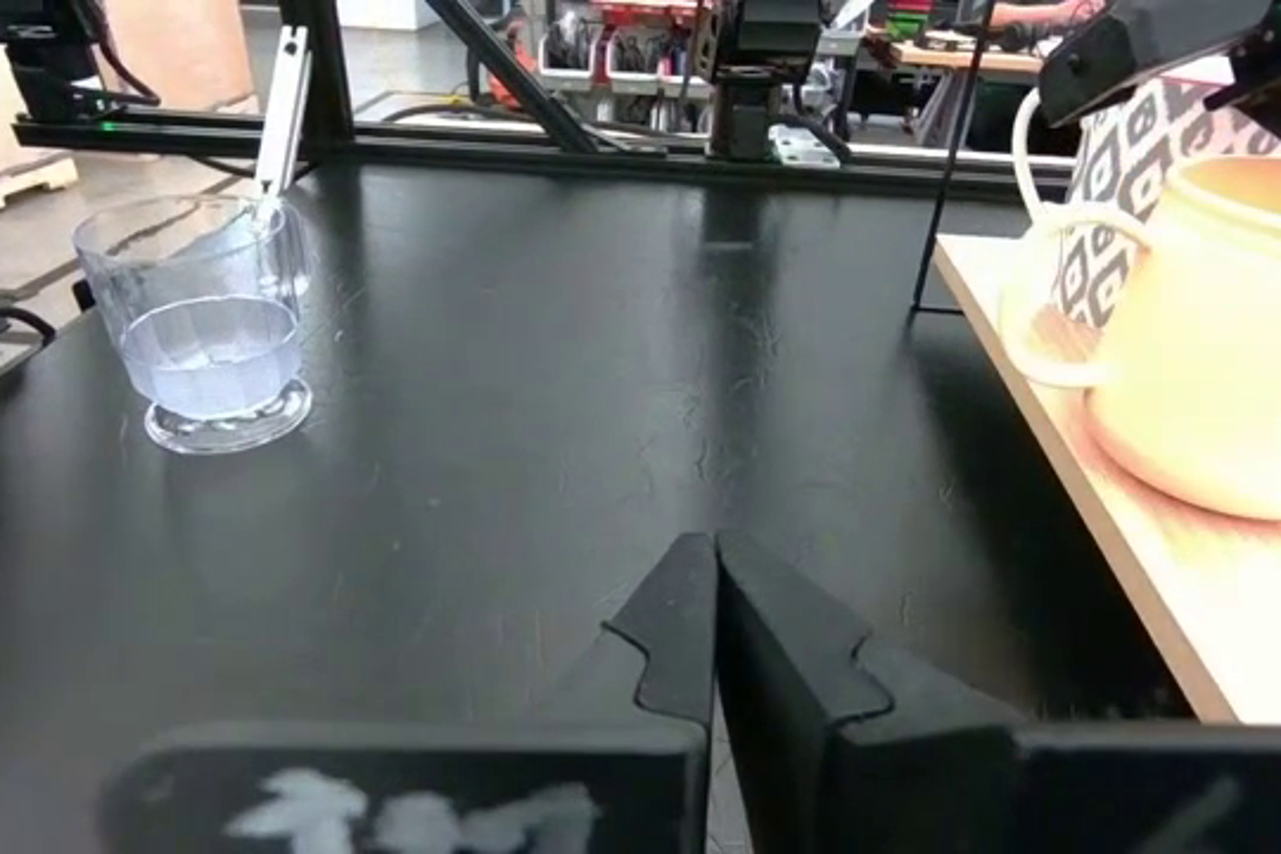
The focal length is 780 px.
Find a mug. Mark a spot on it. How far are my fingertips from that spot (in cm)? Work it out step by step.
Where the fingertips would meet: pixel (709, 564), depth ~ 10.9 cm
Mug: pixel (1234, 375), depth ~ 20.6 cm
Ahead = object depth - fingertip depth = 20.6 - 10.9 = 9.7 cm
Right of the fingertips ~ 15.1 cm
Down from the fingertips ~ -3.4 cm
Total distance = sqrt(ahead**2 + right**2 + down**2) = sqrt(9.7**2 + 15.1**2 + (-3.4)**2) = 18.3 cm
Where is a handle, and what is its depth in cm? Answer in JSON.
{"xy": [1066, 375], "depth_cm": 25.3}
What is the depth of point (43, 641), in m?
0.231
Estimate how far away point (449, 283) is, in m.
0.460
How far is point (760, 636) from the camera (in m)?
0.078
